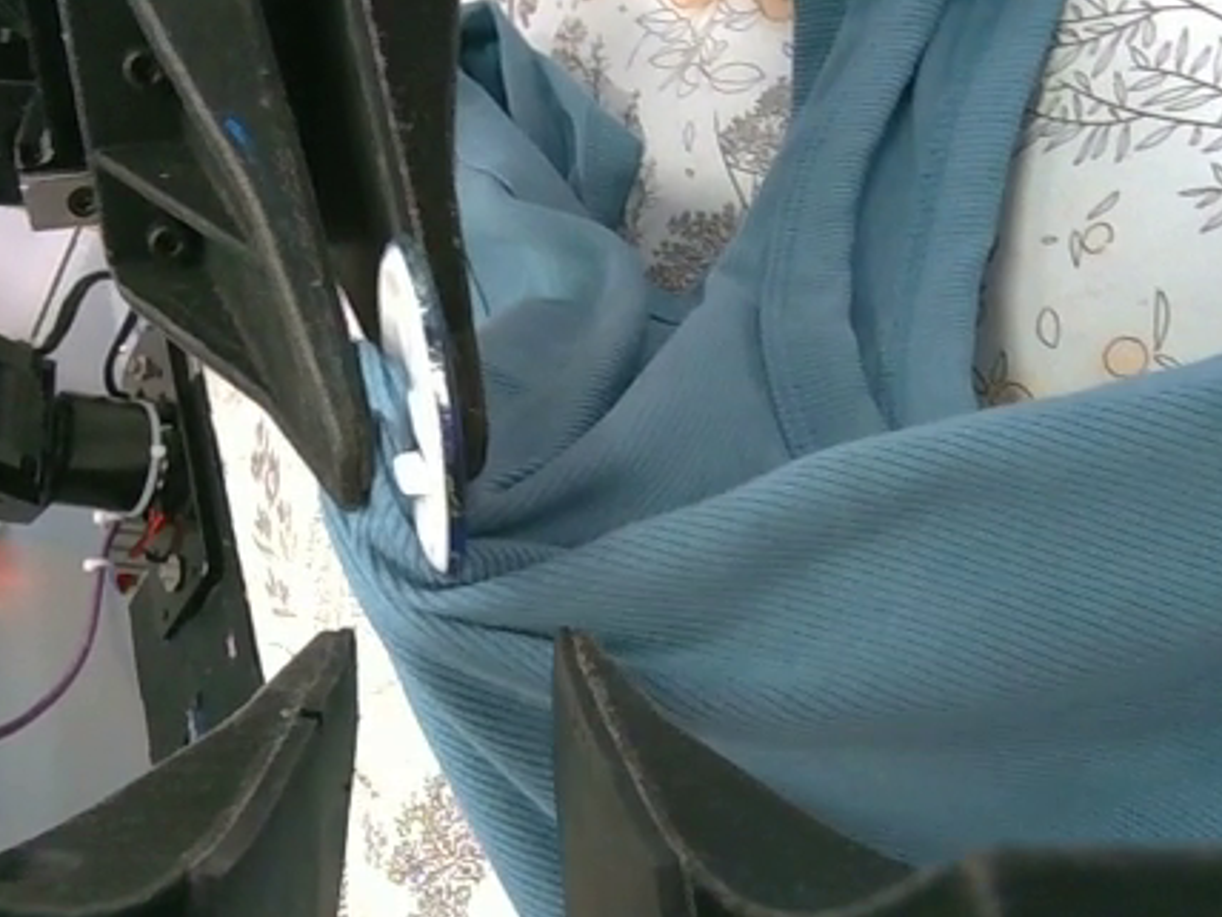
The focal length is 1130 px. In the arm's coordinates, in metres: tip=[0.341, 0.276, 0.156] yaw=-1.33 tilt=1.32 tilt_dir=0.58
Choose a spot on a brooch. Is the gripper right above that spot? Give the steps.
Brooch: at (421, 421)
Where the gripper would land: (492, 655)
Error right in the picture ≈ 0.005 m (measured in the arm's xy plane; from this camera angle, the point appears left of the landing spot)
Error up in the picture ≈ 0.029 m
Picture right, in the arm's axes = (cos(yaw), sin(yaw)) = (cos(-1.33), sin(-1.33)) = (0.238, -0.971)
Picture up, in the arm's axes = (-sin(yaw), cos(yaw)) = (0.971, 0.238)
Move = error right · picture right + error up · picture up = 0.005 · (0.238, -0.971) + 0.029 · (0.971, 0.238) = (0.029, 0.002) m
Target = tip + move = (0.341, 0.276) + (0.029, 0.002) = (0.370, 0.278) m
Length of the move = √(0.029² + 0.002²) = 0.029 m
Lined up (within 0.02 m)? 0.029 ≥ 0.02, so no
